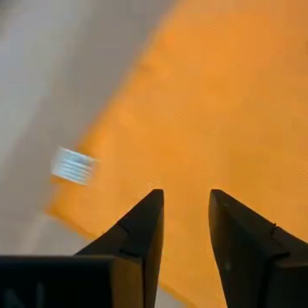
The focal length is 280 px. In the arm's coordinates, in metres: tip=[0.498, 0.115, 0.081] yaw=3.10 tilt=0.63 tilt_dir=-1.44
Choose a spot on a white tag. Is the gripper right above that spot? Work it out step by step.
White tag: pixel (72, 165)
Going straight down, the gripper lands at: (193, 216)
Gap right in the image ≈ -0.090 m
Gap up in the image ≈ 0.039 m
Image right, in the arm's axes = (cos(yaw), sin(yaw)) = (cos(3.10), sin(3.10)) = (-0.999, 0.042)
Image up, in the arm's axes = (-sin(yaw), cos(yaw)) = (-0.042, -0.999)
Move = gap right × image right + gap up × image up = -0.090 × (-0.999, 0.042) + 0.039 × (-0.042, -0.999) = (0.088, -0.043) m
Target = tip + move = (0.498, 0.115) + (0.088, -0.043) = (0.586, 0.072) m
Length of the move = √(0.088² + (-0.043)²) = 0.098 m
Lined up (within 0.02 m)? 0.098 ≥ 0.02, so no
